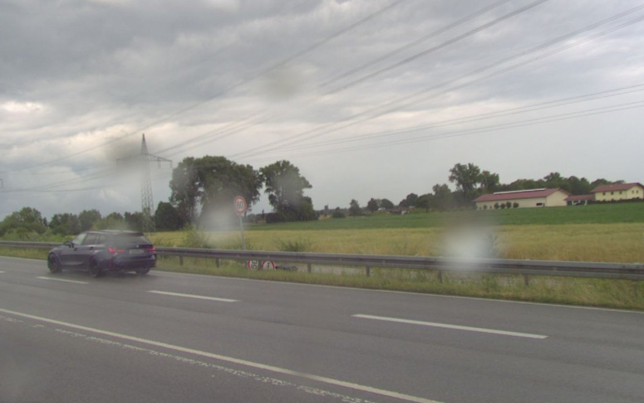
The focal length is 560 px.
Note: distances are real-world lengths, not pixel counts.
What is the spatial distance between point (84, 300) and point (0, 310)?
5.91 ft

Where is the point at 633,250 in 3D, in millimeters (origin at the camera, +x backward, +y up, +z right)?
(-33145, -2719, 17373)

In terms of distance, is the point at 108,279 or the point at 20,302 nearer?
the point at 20,302

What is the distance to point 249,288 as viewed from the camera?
13.6 m

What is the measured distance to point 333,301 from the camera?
11215mm

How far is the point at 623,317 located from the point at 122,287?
10.8 m

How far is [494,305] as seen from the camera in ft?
35.6

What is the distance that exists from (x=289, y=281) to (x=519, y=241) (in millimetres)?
31733

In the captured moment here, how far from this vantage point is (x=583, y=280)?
460 inches

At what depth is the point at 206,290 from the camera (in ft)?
43.2

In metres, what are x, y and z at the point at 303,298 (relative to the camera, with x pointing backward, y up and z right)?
(-11.78, -2.00, -0.42)

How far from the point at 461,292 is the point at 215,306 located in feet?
17.9

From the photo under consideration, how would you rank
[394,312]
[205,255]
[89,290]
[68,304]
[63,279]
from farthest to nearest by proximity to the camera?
[205,255]
[63,279]
[89,290]
[68,304]
[394,312]

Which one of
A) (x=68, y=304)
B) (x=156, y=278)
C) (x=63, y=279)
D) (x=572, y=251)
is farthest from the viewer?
(x=572, y=251)

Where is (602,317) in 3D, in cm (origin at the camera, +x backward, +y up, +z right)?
(-933, -181, 444)

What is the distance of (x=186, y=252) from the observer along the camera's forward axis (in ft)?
51.3

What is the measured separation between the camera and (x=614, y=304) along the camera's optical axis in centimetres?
1082

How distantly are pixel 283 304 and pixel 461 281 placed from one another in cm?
478

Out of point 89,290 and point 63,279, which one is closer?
point 89,290

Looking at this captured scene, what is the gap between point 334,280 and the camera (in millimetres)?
14629

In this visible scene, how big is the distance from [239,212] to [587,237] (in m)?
30.1

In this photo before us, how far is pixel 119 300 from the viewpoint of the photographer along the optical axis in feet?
36.6

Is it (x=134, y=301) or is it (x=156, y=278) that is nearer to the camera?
(x=134, y=301)
